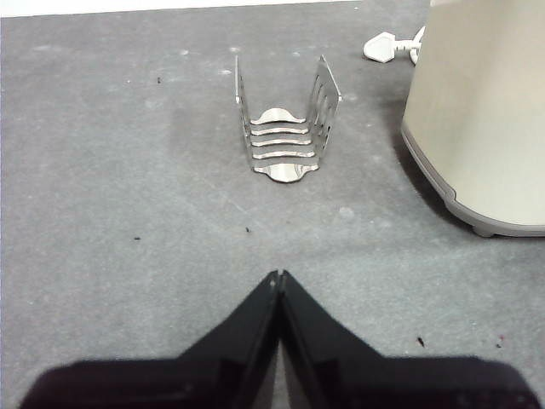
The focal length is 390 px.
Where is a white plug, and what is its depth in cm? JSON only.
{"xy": [381, 48], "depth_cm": 47.6}
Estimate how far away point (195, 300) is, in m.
0.221
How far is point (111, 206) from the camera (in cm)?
28.0
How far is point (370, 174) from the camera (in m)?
0.310
